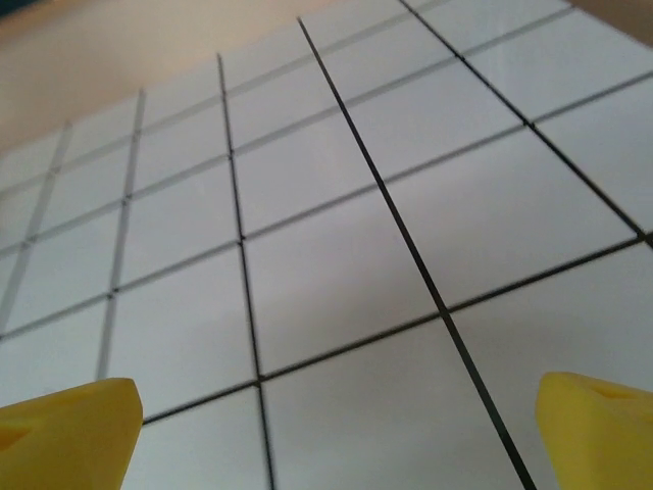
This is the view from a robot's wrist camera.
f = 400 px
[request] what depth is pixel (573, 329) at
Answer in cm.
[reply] roughly 17.5 cm
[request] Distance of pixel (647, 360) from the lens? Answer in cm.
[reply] roughly 15.9 cm
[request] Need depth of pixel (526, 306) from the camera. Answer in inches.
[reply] roughly 7.3 in
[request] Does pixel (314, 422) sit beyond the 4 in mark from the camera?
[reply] yes
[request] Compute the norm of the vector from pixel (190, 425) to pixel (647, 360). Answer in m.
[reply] roughly 0.207 m
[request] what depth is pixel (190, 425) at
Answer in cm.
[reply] roughly 20.4 cm
